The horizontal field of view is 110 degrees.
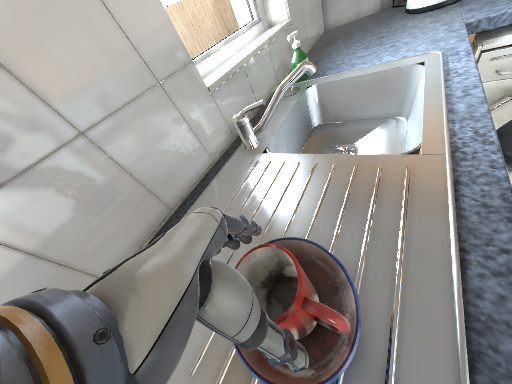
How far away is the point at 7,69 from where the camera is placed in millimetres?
263

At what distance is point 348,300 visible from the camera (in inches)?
7.48

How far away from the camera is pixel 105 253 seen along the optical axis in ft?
1.266

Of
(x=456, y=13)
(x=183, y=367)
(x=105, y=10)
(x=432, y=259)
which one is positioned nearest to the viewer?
(x=432, y=259)

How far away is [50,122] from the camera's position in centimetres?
30.1

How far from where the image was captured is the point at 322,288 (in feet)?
0.765

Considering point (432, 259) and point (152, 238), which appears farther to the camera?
point (152, 238)

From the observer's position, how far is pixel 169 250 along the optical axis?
0.275 ft

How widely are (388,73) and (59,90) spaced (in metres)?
0.816

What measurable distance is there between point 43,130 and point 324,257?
18.72 inches

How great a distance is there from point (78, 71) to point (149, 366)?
0.470m

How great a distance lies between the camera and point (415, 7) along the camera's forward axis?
76.2 cm

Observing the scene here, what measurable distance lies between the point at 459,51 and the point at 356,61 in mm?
292

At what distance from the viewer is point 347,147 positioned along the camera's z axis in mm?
627

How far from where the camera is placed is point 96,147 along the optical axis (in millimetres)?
352

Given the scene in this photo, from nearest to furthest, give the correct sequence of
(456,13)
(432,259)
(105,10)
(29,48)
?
(432,259)
(29,48)
(105,10)
(456,13)

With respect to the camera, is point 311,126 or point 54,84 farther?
point 311,126

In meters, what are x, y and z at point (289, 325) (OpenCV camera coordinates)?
(0.030, 0.119, 0.160)

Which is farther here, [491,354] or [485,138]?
[485,138]

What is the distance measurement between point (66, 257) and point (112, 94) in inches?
12.85

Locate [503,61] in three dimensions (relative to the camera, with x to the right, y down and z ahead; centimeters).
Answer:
(78.0, -41.1, 56.7)

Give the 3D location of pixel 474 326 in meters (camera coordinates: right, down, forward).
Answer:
(0.213, 0.131, 0.176)

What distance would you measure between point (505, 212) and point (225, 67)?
756 millimetres
